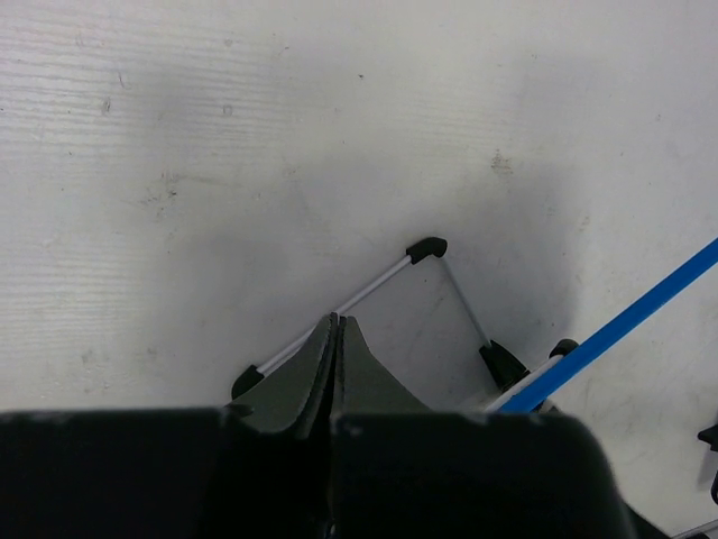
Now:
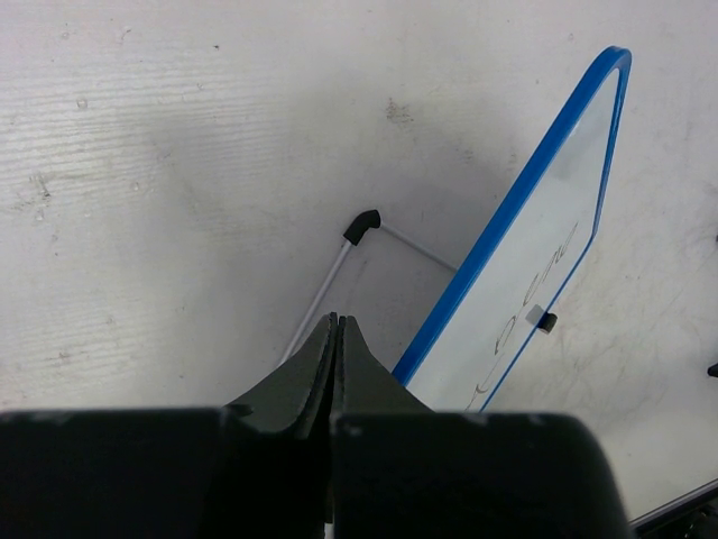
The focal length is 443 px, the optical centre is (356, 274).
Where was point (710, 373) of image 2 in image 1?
[700, 437]
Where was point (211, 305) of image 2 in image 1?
[298, 321]
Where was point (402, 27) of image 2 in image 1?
[523, 85]
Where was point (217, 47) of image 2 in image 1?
[361, 77]
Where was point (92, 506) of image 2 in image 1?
on the gripper
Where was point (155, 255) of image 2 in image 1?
[259, 266]
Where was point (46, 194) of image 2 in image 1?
[173, 193]
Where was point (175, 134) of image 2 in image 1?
[305, 152]
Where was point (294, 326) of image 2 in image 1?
hidden
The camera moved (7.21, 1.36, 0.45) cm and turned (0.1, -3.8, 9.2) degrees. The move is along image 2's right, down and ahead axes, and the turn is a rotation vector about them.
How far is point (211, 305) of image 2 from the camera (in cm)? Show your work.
Same point in image 1: (298, 321)
Lens distortion: small
With the camera's turn undone = (298, 321) rotated by (-0.1, 3.8, -9.2) degrees = (336, 328)
Shift in x = 336 - 211 = 125 px
Pixels from centre = 336 - 356 = -20 px
Depth = (focal length * move right - pixels from centre * move ahead) / shift = (443 * 7.21 - (-20) * 0.45) / 125 = (3194.03 - (-9)) / 125 = 3203.03 / 125 = 25.6 cm
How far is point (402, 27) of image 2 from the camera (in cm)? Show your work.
Same point in image 1: (523, 85)
Lens distortion: small
With the camera's turn undone = (523, 85) rotated by (-0.1, 3.8, -9.2) degrees = (524, 54)
Shift in x = 524 - 402 = 122 px
Pixels from centre = 524 - 356 = 168 px
Depth = (focal length * move right - pixels from centre * move ahead) / shift = (443 * 7.21 - 168 * 0.45) / 122 = (3194.03 - 75.6) / 122 = 3118.43 / 122 = 25.6 cm
